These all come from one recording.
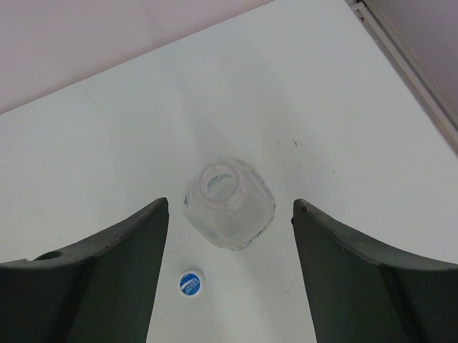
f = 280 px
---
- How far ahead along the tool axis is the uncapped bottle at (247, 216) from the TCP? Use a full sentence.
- Depth-wise, along the approach, the uncapped bottle at (247, 216) lies in front of the fingers by 102 mm.
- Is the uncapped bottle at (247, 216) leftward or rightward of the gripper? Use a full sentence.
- Relative to the end effector, the uncapped bottle at (247, 216) falls on the right.
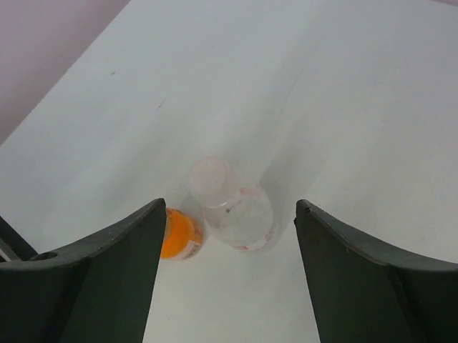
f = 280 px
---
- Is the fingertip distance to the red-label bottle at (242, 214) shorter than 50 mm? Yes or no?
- No
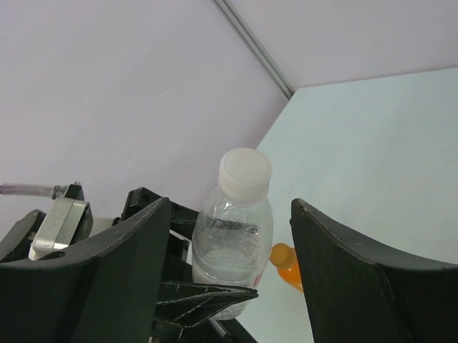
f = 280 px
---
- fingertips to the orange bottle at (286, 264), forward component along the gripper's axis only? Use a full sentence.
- The along-axis distance from the fingertips to the orange bottle at (286, 264) works out to 89 mm.
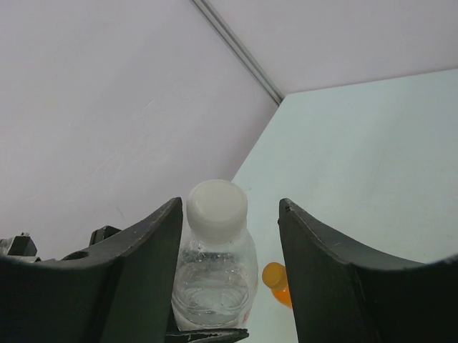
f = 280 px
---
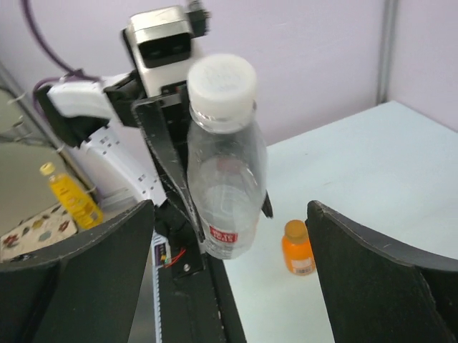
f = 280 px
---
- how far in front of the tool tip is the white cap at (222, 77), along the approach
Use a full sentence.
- Projected onto the approach axis, the distance from the fingertips to the white cap at (222, 77) comes to 51 mm.
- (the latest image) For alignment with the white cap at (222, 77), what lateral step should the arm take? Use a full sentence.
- The sideways correction needed to align the end effector with the white cap at (222, 77) is 4 mm left.
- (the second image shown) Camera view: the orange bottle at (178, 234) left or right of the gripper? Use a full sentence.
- Horizontally, the orange bottle at (178, 234) is offset from the gripper to the left.
